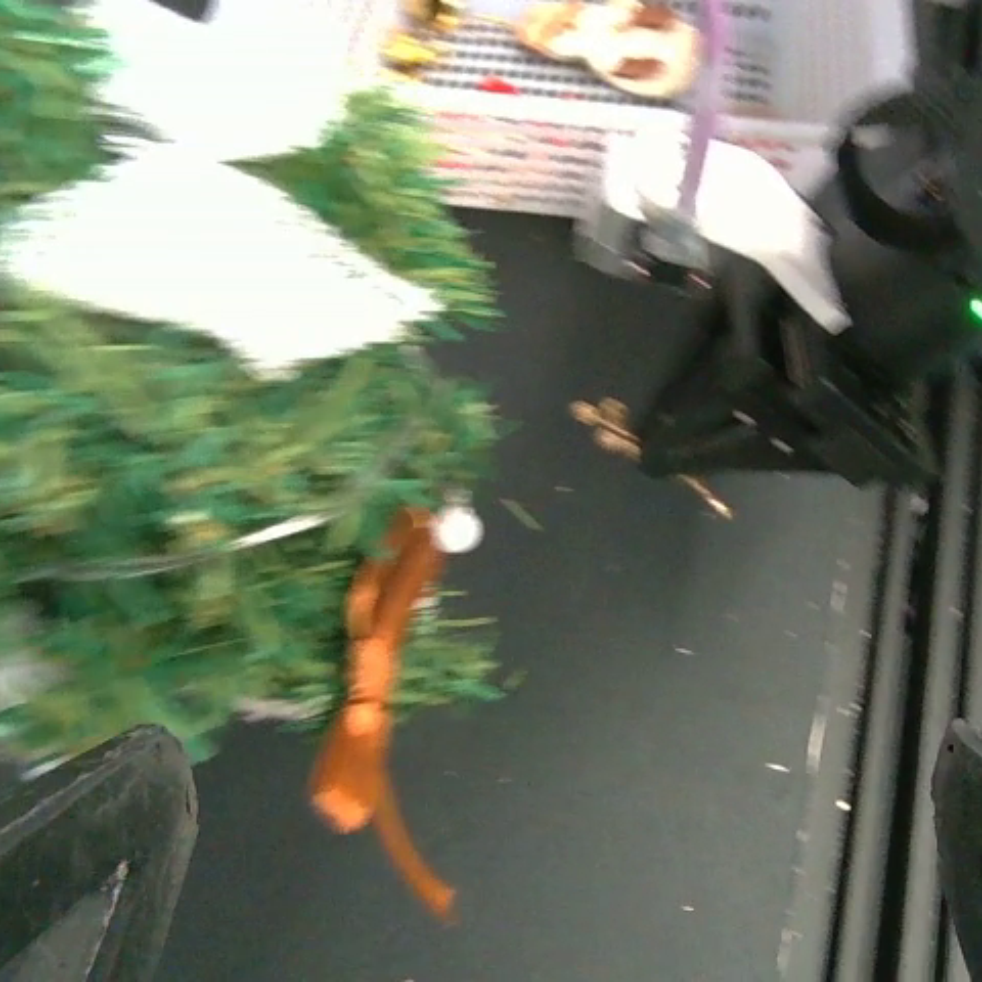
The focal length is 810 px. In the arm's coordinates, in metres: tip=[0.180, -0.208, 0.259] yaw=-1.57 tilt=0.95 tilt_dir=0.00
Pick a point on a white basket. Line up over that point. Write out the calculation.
White basket: pixel (526, 152)
Spot straight below the gripper: (568, 891)
Gap right in the picture ≈ -0.026 m
Gap up in the picture ≈ 0.354 m
Picture right, in the arm's axes = (cos(yaw), sin(yaw)) = (cos(-1.57), sin(-1.57)) = (0.001, -1.000)
Picture up, in the arm's axes = (-sin(yaw), cos(yaw)) = (1.000, 0.001)
Move = gap right × picture right + gap up × picture up = -0.026 × (0.001, -1.000) + 0.354 × (1.000, 0.001) = (0.354, 0.026) m
Target = tip + move = (0.180, -0.208) + (0.354, 0.026) = (0.534, -0.182) m
Length of the move = √(0.354² + 0.026²) = 0.355 m
Lined up to begin with (within 0.02 m)? 0.355 ≥ 0.02, so no
